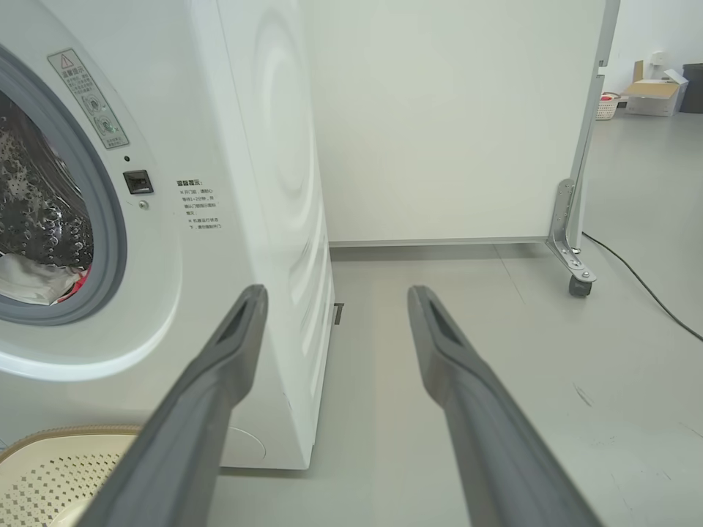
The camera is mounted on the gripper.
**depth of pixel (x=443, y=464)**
From where the picture was taken, pixel (x=443, y=464) is about 547 mm away.

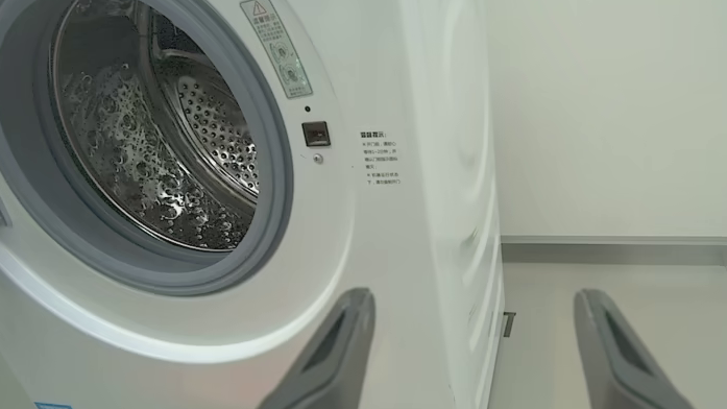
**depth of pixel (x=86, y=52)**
From where the picture was taken, pixel (x=86, y=52) is about 651 mm away.

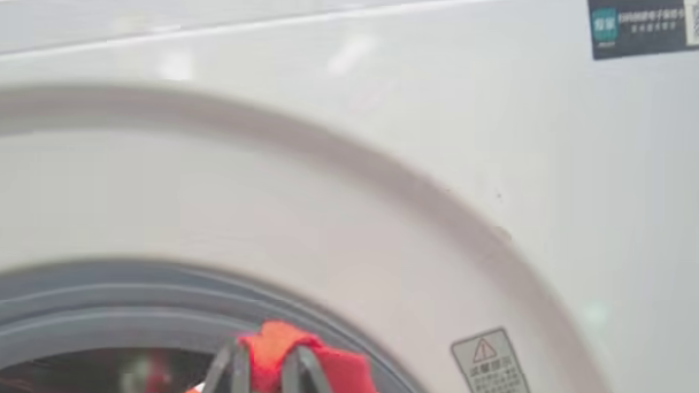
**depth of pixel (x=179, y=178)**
From where the picture was taken, pixel (x=179, y=178) is about 195 mm away.

